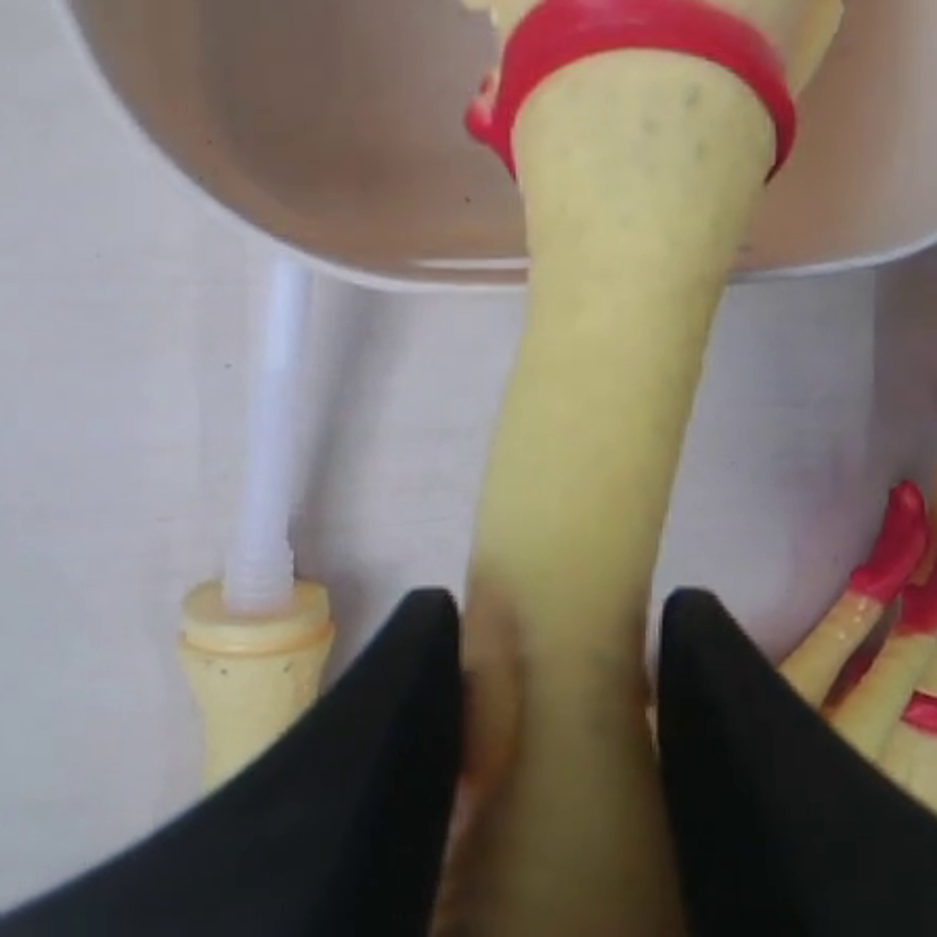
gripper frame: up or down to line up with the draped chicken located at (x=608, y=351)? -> up
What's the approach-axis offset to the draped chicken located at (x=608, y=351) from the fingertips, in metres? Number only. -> 0.012
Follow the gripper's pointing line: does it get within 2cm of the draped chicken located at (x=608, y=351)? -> No.
